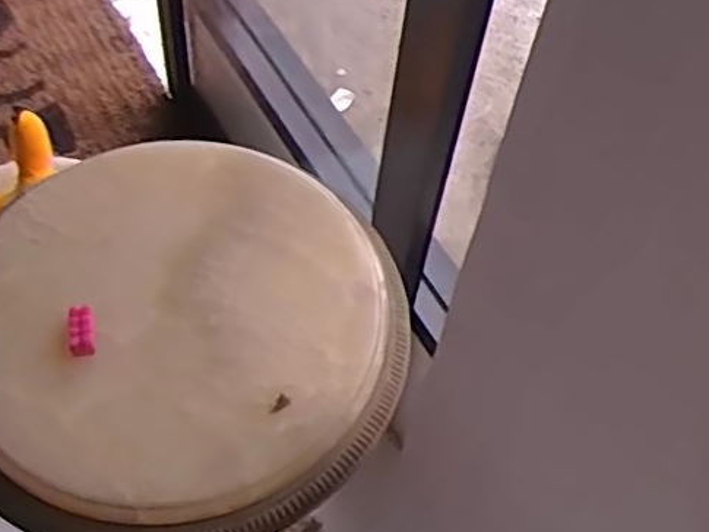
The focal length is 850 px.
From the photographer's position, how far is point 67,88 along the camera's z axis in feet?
5.710

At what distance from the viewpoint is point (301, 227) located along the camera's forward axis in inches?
31.95

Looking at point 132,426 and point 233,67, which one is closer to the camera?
point 132,426

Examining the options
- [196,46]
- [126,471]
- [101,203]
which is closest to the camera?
[126,471]

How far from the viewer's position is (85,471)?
0.716m

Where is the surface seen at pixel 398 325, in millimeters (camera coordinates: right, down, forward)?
(40, 54, 780)

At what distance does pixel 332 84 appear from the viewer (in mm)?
2017

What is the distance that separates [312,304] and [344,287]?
0.109 ft

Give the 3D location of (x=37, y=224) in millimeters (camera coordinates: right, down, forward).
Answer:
(-304, -40, 809)

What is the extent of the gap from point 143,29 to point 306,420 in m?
1.581

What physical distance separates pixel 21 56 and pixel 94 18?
196mm

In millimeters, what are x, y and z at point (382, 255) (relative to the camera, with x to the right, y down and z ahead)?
(27, -11, 837)

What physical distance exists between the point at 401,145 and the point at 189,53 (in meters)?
0.962

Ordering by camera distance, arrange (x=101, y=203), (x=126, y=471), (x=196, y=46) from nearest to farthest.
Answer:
(x=126, y=471) → (x=101, y=203) → (x=196, y=46)

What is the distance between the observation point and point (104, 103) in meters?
1.825

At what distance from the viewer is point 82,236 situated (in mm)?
818

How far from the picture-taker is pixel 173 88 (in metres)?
1.841

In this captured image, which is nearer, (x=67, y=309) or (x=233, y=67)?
(x=67, y=309)

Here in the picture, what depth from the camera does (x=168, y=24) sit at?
1.725 metres

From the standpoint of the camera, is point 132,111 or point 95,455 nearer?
point 95,455

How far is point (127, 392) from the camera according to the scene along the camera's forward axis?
2.398ft

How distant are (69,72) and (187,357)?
1187 mm

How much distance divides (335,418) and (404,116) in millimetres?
364
